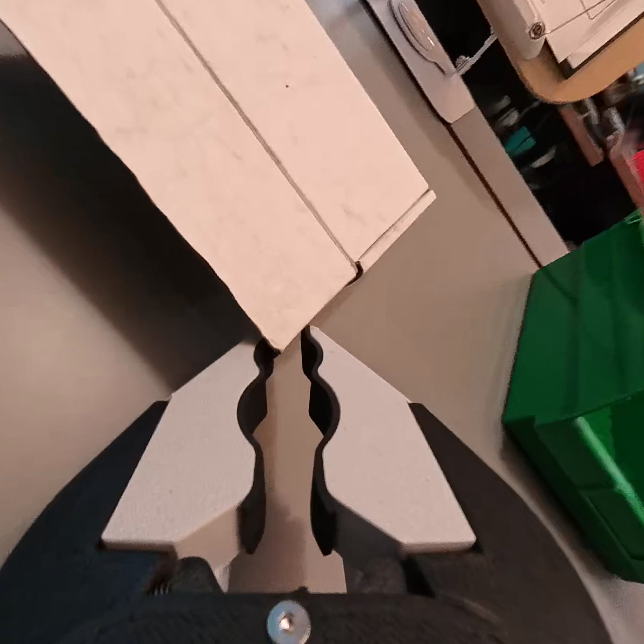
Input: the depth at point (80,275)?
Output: Around 129 millimetres
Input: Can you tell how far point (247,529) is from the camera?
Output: Around 68 millimetres
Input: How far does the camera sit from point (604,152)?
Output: Around 1536 millimetres
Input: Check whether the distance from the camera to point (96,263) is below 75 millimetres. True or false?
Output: False
